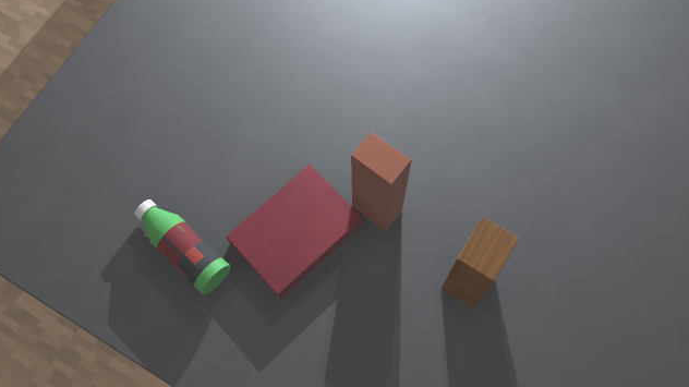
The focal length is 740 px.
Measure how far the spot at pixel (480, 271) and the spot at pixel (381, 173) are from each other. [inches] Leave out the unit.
6.3
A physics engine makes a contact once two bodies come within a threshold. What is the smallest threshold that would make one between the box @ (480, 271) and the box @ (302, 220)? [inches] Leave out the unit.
5.5
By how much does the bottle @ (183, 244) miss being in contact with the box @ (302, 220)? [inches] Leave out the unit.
0.8
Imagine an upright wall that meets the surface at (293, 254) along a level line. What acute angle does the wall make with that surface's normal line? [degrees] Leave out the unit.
0
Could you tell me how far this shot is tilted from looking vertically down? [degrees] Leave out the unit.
18
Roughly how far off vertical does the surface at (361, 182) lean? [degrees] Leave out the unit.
0
